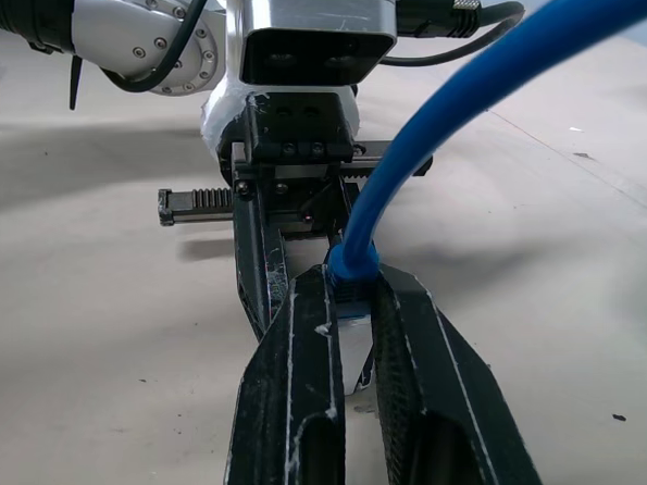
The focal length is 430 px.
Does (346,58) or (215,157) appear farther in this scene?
(215,157)

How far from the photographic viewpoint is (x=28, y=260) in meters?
0.165

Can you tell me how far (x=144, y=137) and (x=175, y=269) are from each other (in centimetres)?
11.5

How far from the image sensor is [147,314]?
149 millimetres

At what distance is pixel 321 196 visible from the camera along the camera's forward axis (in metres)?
0.154

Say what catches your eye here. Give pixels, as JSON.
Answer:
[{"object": "blue cable", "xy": [445, 106]}]

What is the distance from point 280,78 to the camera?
13.0 centimetres

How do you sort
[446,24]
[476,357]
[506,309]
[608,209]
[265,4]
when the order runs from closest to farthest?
[476,357] → [265,4] → [446,24] → [506,309] → [608,209]

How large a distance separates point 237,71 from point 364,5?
1.68 inches

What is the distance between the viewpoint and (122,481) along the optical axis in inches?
4.33

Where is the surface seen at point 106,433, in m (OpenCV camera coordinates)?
(-0.061, 0.054, 0.119)

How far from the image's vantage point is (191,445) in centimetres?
11.8

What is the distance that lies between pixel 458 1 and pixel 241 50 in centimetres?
7.0

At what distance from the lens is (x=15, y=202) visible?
0.191 m

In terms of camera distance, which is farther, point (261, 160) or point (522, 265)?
point (522, 265)

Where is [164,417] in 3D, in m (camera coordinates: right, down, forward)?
(-0.046, 0.051, 0.124)

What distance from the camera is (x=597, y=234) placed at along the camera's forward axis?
0.697ft

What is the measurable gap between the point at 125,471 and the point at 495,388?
0.099 metres
